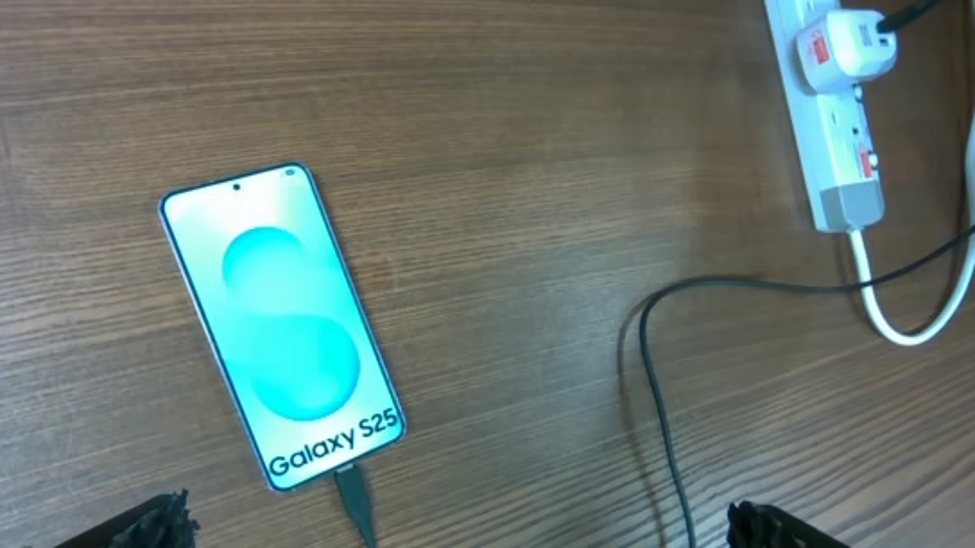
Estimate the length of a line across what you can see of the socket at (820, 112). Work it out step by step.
True size ≈ 5.2 cm
Endpoints: (790, 119), (860, 104)
Apparent size = √((860 − 790)² + (119 − 104)²) = 72 px
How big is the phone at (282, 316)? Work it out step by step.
True size ≈ 14.4 cm
Endpoints: (229, 180), (341, 467)
Apparent size = √((341 − 229)² + (467 − 180)²) = 308 px
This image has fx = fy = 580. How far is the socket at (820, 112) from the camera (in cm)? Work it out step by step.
Depth = focal length × true size ÷ apparent size = 580 × 5.2 ÷ 72 = 41.9 cm
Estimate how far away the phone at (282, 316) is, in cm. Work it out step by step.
Depth = focal length × true size ÷ apparent size = 580 × 14.4 ÷ 308 = 27.1 cm
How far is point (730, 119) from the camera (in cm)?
41.4
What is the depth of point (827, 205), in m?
0.428
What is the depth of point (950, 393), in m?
0.493
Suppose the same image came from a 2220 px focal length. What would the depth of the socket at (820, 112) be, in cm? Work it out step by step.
Depth = focal length × true size ÷ apparent size = 2220 × 5.2 ÷ 72 = 160.3 cm
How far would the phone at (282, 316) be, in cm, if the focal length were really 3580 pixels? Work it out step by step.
Depth = focal length × true size ÷ apparent size = 3580 × 14.4 ÷ 308 = 167.4 cm
